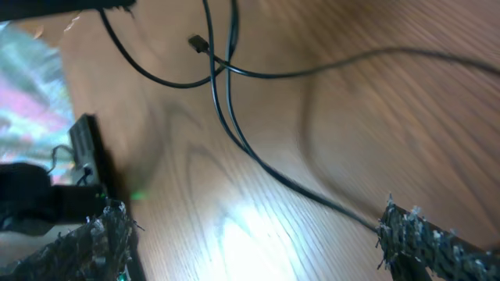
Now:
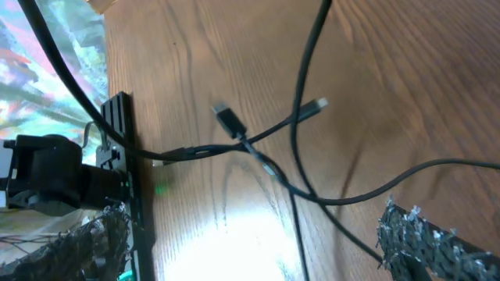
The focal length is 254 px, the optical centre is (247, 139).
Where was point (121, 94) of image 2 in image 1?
[85, 116]
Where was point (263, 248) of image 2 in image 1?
[229, 219]
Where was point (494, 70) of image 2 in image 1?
[386, 14]
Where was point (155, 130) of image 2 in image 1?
[121, 141]
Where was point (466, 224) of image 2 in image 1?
[385, 150]
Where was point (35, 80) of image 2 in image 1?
[8, 125]
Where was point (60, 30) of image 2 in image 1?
[19, 72]
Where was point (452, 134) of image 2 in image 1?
[364, 77]
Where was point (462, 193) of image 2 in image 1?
[379, 125]
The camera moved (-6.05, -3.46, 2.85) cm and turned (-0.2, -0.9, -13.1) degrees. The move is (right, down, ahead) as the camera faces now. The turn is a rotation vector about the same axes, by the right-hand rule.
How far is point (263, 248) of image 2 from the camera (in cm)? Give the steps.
Match in image 1: (229, 219)
Lens distortion: small
With the camera's turn undone = (229, 219) rotated by (0.2, 0.9, 13.1) degrees = (215, 212)
Disparity in x = 215 - 263 = -48 px
Pixels from centre = 215 - 247 = -32 px
Depth = (focal length · move right - pixels from centre · move ahead) / disparity = (254 · (-6.05) - (-32) · 2.85) / (-48) = (-1536.7 - (-91.2)) / (-48) = -1445.5 / (-48) = 30.1 cm
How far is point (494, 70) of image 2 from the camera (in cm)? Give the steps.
Match in image 1: (386, 14)
Lens distortion: small
With the camera's turn undone = (386, 14) rotated by (0.2, 0.9, 13.1) degrees = (417, 47)
Disparity in x = 417 - 494 = -77 px
Pixels from centre = 417 - 247 = 170 px
Depth = (focal length · move right - pixels from centre · move ahead) / disparity = (254 · (-6.05) - 170 · 2.85) / (-77) = (-1536.7 - 484.5) / (-77) = -2021.2 / (-77) = 26.2 cm
